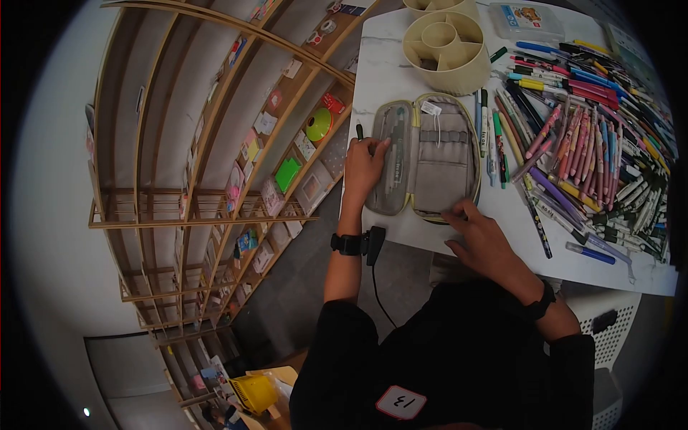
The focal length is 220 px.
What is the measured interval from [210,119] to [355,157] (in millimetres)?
573

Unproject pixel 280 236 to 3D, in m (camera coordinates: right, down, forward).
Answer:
(-0.524, 0.167, 1.633)

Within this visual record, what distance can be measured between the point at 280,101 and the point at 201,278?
5.443 ft

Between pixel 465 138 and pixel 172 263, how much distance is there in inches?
71.67

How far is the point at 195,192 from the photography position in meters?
0.977

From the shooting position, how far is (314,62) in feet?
2.154

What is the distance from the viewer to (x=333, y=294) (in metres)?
0.372

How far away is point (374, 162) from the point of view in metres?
0.370

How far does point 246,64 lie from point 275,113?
0.838 ft

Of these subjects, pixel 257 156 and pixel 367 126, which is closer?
pixel 367 126

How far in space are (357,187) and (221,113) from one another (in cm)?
80.9

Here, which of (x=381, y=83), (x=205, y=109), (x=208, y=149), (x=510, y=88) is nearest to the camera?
(x=510, y=88)

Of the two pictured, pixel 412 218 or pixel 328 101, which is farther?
pixel 328 101

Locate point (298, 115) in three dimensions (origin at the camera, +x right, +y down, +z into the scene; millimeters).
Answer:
(-272, -530, 1075)

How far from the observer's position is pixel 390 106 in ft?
1.311

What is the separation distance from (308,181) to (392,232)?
44.60 inches

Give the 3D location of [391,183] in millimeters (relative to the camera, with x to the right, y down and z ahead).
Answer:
(77, -57, 399)

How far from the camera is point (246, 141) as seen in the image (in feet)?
3.126

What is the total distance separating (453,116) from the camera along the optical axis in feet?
1.072

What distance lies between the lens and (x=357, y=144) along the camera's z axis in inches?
14.93

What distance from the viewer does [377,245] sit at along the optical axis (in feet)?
1.300

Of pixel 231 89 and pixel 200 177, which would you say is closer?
pixel 231 89

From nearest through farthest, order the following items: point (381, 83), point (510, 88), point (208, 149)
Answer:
point (510, 88)
point (381, 83)
point (208, 149)
